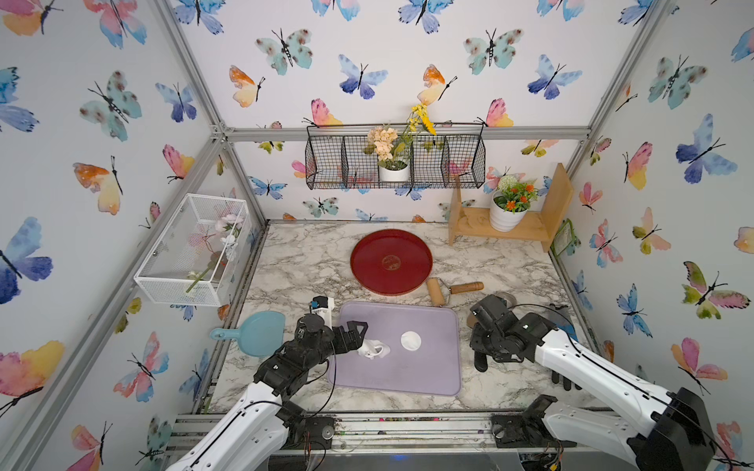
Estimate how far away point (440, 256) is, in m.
1.127
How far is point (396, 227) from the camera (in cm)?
122.4
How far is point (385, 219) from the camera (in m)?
1.257
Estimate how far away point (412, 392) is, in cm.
81.8
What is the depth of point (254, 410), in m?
0.511
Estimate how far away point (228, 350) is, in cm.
89.5
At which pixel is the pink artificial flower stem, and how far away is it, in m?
(232, 222), 0.772 m
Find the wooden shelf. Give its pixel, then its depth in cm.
(475, 223), 113.0 cm
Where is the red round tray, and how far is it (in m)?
(390, 261), 1.105 m
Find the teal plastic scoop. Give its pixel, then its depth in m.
(258, 334), 0.921 m
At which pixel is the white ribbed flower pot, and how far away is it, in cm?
(501, 220), 105.9 cm
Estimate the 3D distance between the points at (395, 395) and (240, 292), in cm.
66.5
